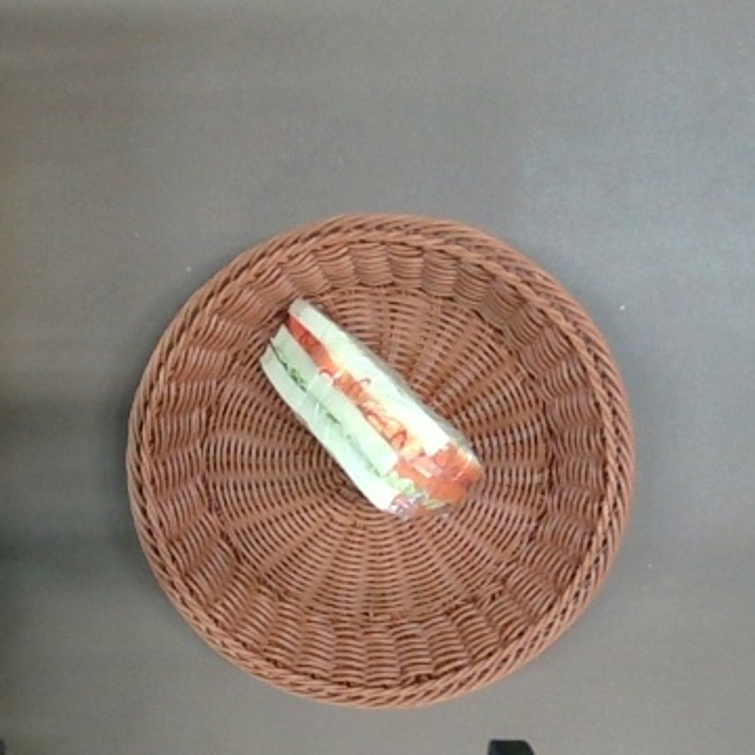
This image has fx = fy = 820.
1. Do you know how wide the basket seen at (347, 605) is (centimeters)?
Around 29.2 centimeters.
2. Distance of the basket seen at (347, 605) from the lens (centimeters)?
Around 53.8 centimeters.
